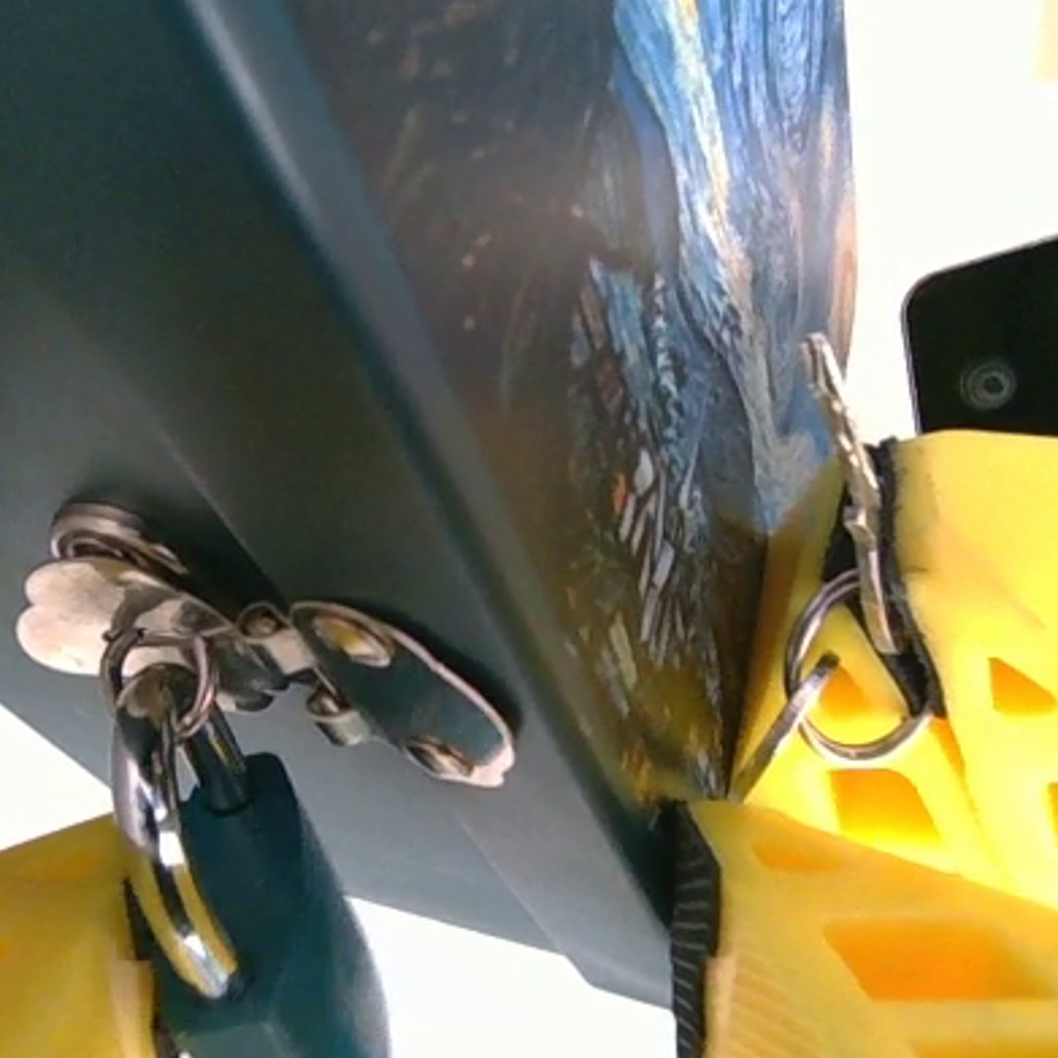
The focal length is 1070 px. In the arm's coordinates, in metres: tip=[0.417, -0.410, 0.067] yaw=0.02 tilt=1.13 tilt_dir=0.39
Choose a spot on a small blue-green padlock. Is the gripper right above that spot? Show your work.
Small blue-green padlock: at (269, 983)
Spot straight below the gripper: (417, 857)
Error right in the picture ≈ -0.019 m
Error up in the picture ≈ -0.002 m
Picture right, in the arm's axes = (cos(yaw), sin(yaw)) = (cos(0.02), sin(0.02)) = (1.000, 0.020)
Picture up, in the arm's axes = (-sin(yaw), cos(yaw)) = (-0.020, 1.000)
Move = error right * picture right + error up * picture up = -0.019 * (1.000, 0.020) + (-0.002) * (-0.020, 1.000) = (-0.019, -0.002) m
New position = tip + move = (0.417, -0.410) + (-0.019, -0.002) = (0.398, -0.412) m
Length of the move = sqrt((-0.019)^2 + (-0.002)^2) = 0.019 m
Lined up (within 0.02 m)? 0.019 < 0.02, so yes
